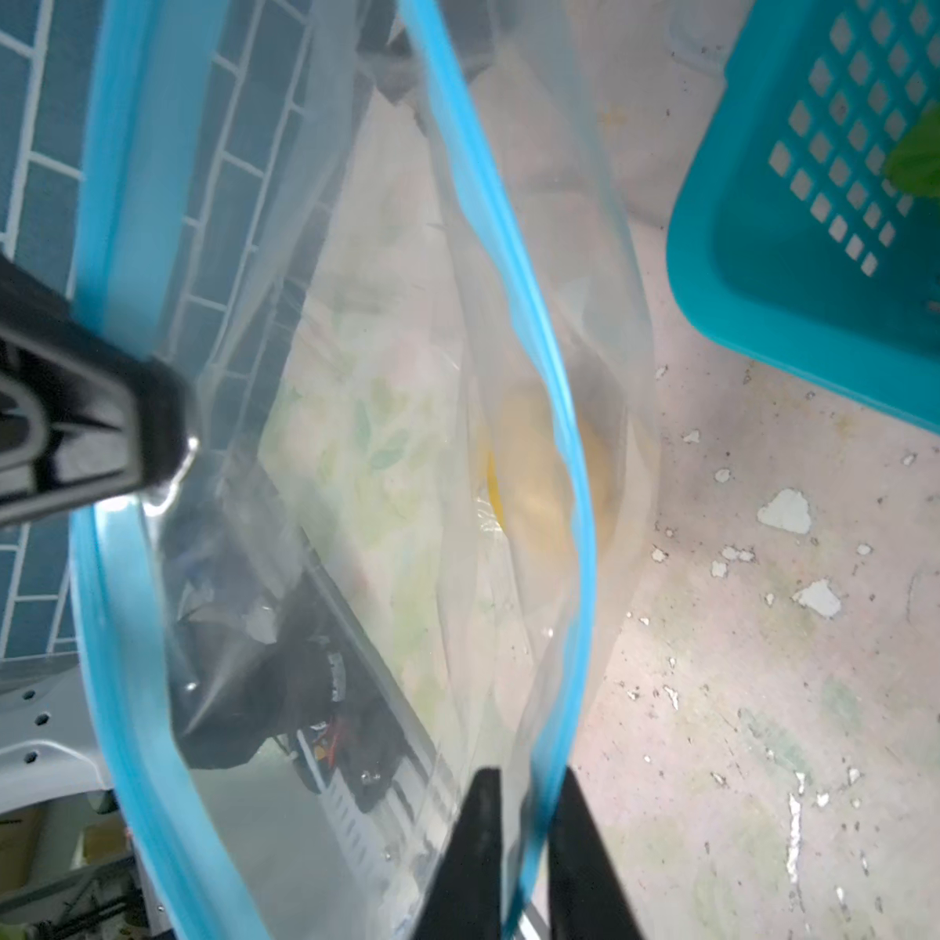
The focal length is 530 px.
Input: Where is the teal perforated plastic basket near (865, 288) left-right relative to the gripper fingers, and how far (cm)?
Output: For the fingers to line up with the teal perforated plastic basket near (865, 288), the hand should shift 13.4 cm to the right.
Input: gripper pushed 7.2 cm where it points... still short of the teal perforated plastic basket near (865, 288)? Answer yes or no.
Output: Yes.
